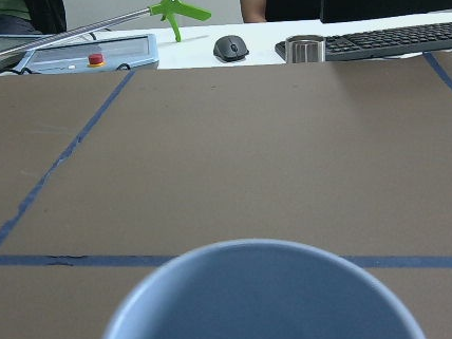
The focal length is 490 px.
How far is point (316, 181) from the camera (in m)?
0.391
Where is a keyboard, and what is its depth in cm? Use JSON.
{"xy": [437, 35], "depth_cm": 102.7}
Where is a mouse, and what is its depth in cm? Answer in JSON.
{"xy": [230, 48], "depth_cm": 104.7}
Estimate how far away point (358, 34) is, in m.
1.084
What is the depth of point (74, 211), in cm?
37.6
